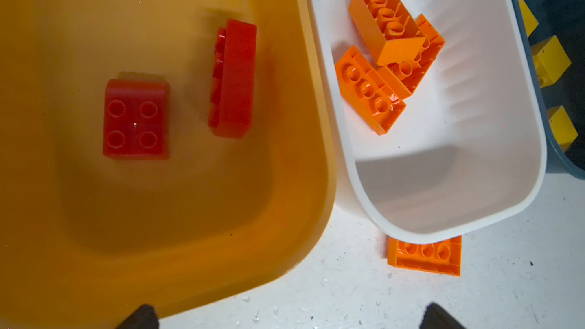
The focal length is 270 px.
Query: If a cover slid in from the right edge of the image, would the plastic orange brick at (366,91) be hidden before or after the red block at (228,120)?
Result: before
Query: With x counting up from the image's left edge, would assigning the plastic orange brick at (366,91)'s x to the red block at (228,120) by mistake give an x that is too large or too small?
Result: too large
